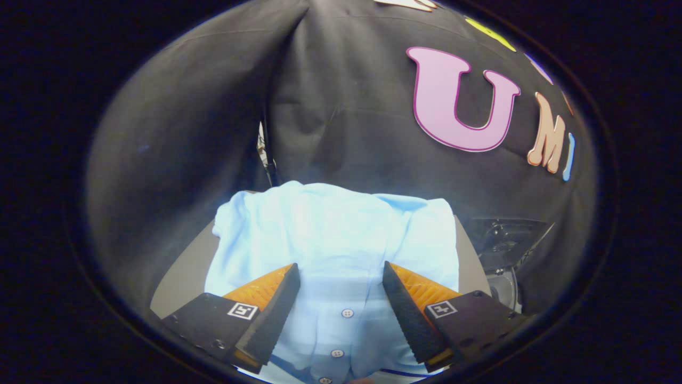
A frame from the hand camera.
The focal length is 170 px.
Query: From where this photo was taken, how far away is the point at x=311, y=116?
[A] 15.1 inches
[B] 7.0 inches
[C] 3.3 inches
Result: A
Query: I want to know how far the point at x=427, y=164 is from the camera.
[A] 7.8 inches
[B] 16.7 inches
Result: B
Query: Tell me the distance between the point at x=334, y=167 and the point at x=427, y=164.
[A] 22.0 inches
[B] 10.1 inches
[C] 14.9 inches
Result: B
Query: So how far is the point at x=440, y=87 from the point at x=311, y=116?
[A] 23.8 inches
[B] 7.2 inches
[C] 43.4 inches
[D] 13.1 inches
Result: D
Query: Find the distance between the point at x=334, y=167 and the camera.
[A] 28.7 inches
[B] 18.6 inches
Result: B
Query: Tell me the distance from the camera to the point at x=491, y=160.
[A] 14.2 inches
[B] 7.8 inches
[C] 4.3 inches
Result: A
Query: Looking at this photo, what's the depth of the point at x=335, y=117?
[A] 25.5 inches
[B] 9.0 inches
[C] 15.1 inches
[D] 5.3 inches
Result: C
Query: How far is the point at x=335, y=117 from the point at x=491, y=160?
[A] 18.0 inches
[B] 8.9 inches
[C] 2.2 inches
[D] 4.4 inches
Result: A
